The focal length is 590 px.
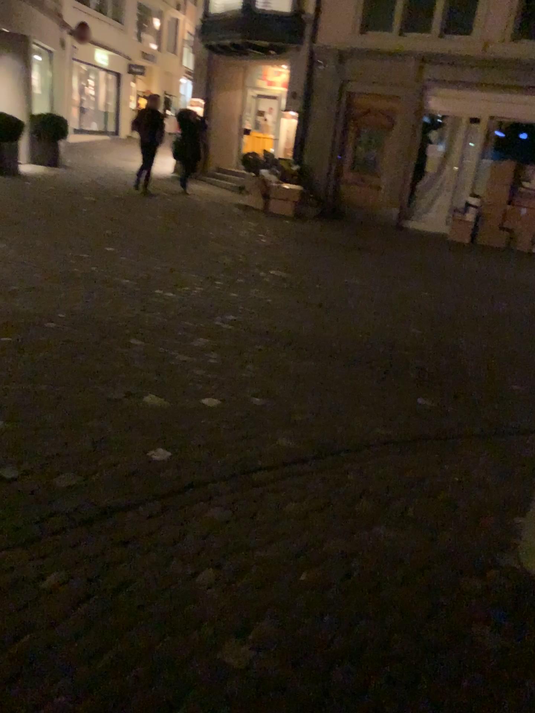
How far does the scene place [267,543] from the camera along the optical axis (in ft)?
7.08

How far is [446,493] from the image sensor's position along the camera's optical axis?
264cm

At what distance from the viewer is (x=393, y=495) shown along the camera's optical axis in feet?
8.47

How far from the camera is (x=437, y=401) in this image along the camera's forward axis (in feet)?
12.2

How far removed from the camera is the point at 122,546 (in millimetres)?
2051

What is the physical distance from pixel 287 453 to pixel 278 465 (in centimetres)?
12

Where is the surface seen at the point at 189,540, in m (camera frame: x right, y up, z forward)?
(-0.28, -0.69, 2.12)

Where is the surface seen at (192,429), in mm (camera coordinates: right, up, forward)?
(-367, -397, 2908)

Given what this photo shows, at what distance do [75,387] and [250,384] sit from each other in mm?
1004

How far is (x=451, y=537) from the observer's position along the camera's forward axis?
7.57ft

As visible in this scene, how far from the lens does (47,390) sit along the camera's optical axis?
10.1 ft

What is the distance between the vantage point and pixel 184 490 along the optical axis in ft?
7.93

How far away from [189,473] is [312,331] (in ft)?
7.78

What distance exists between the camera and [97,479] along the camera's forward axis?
2412mm

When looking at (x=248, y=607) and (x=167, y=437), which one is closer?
(x=248, y=607)

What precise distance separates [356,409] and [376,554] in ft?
4.36

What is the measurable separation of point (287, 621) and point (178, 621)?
0.33m

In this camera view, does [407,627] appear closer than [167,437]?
Yes

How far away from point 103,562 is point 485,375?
10.4 feet

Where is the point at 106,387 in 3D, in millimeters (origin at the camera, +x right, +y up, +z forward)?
(-874, -209, 3201)
